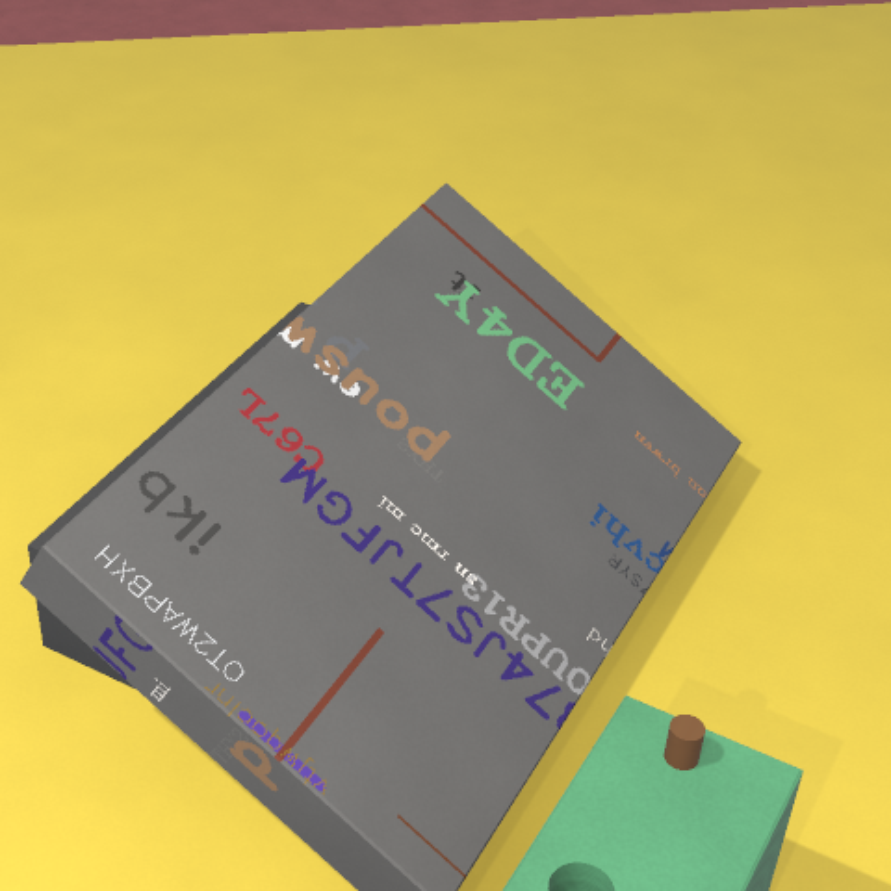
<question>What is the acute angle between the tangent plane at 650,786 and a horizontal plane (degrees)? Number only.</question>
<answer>0</answer>
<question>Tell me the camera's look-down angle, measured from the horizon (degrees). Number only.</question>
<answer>38</answer>
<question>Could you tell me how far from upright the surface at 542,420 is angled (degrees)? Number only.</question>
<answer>60</answer>
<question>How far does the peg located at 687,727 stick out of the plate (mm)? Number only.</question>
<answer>7</answer>
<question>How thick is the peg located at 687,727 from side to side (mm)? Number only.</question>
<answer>6</answer>
